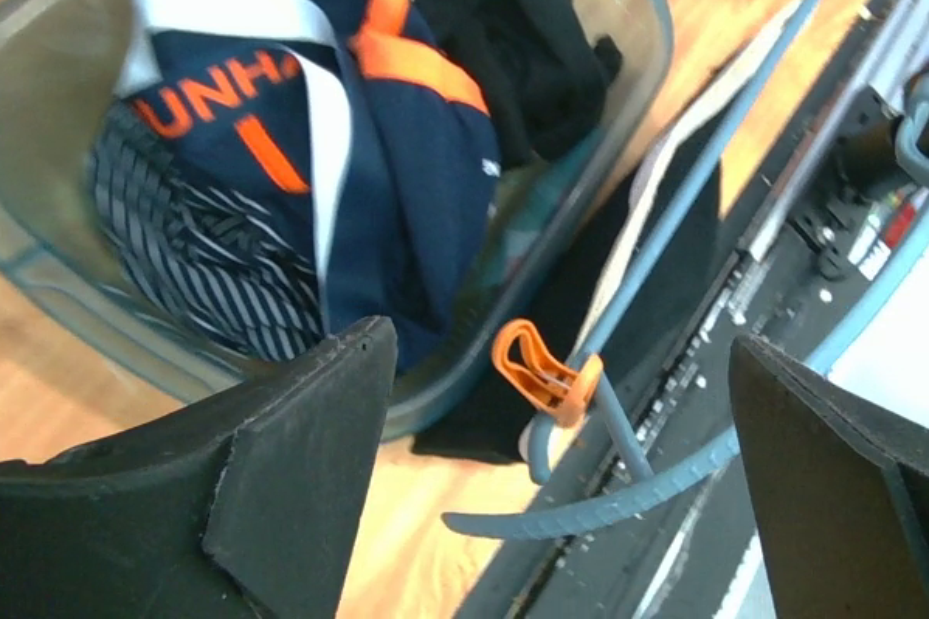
- To place the bin at (17, 98) at the orange clip at (557, 387), which direction across the image would it travel, left or right?
- right
- In the image, should the orange clip at (557, 387) move up or down to reach the bin at (17, 98)?
- up
